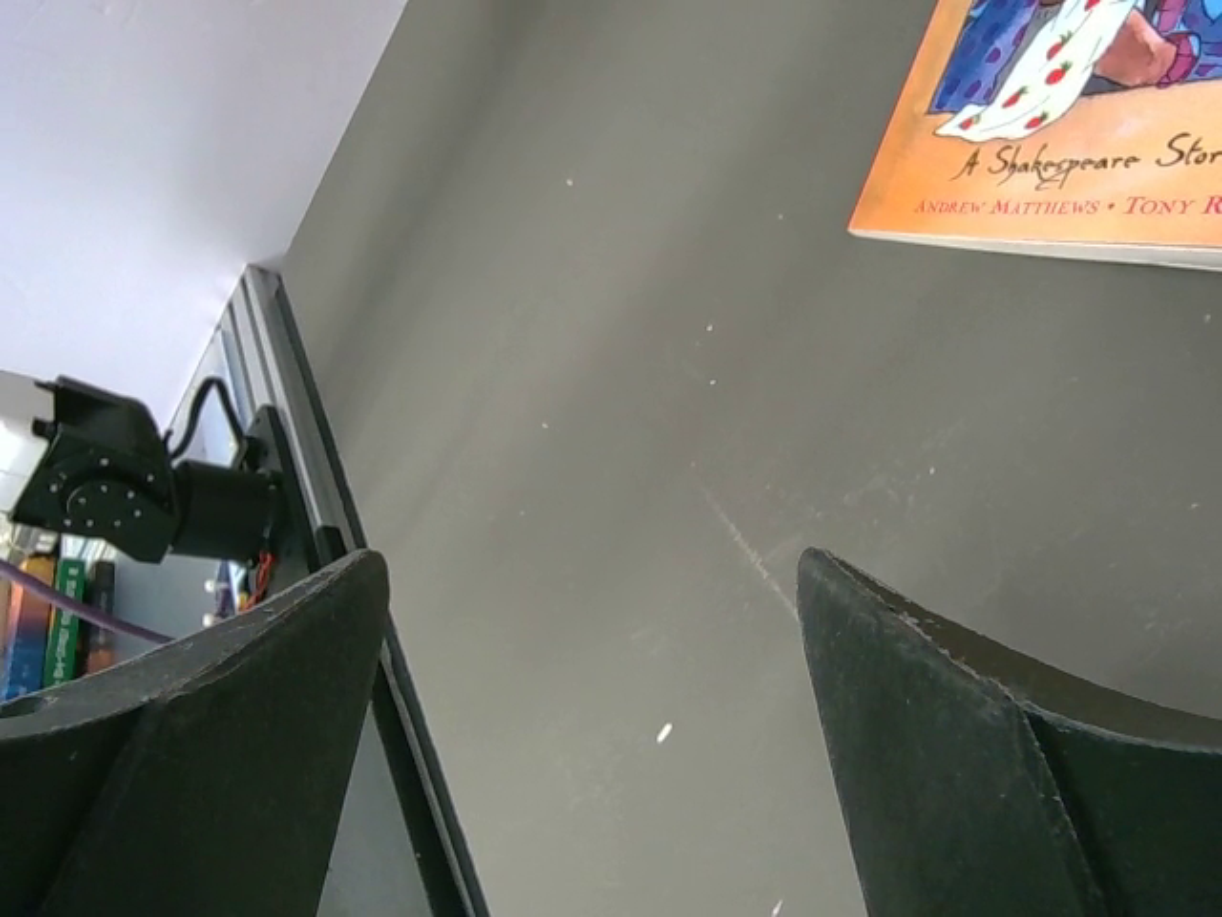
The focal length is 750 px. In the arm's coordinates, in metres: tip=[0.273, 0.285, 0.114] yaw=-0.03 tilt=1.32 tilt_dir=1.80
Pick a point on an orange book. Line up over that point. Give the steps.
Orange book: pixel (1054, 128)
Going straight down, the gripper lands at: (834, 619)
Offset right in the picture ≈ 0.084 m
Offset up in the picture ≈ 0.117 m
Picture right, in the arm's axes = (cos(yaw), sin(yaw)) = (cos(-0.03), sin(-0.03)) = (1.000, -0.030)
Picture up, in the arm's axes = (-sin(yaw), cos(yaw)) = (0.030, 1.000)
Move = offset right × picture right + offset up × picture up = 0.084 × (1.000, -0.030) + 0.117 × (0.030, 1.000) = (0.088, 0.114) m
Goal = tip + move = (0.273, 0.285) + (0.088, 0.114) = (0.361, 0.399) m
Length of the move = √(0.088² + 0.114²) = 0.144 m
Lined up to begin with (within 0.02 m)? 0.144 ≥ 0.02, so no
